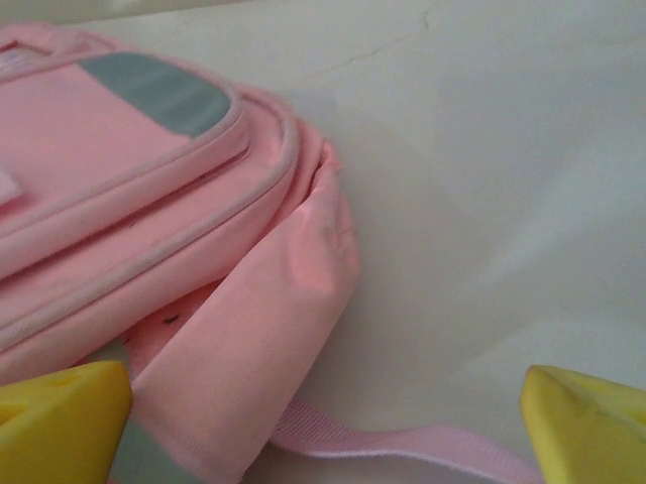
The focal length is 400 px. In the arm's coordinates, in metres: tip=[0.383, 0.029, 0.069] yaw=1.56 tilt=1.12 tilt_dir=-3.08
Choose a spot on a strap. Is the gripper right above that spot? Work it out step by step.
Strap: at (404, 443)
Going straight down, the gripper lands at: (347, 431)
Gap right in the picture ≈ 0.018 m
Gap up in the picture ≈ -0.005 m
Picture right, in the arm's axes = (cos(yaw), sin(yaw)) = (cos(1.56), sin(1.56)) = (0.011, 1.000)
Picture up, in the arm's axes = (-sin(yaw), cos(yaw)) = (-1.000, 0.011)
Move = gap right × picture right + gap up × picture up = 0.018 × (0.011, 1.000) + (-0.005) × (-1.000, 0.011) = (0.005, 0.018) m
Goal = tip + move = (0.383, 0.029) + (0.005, 0.018) = (0.388, 0.047) m
Distance to move = √(0.005² + 0.018²) = 0.019 m
Lined up (within 0.02 m)? 0.019 < 0.02, so yes
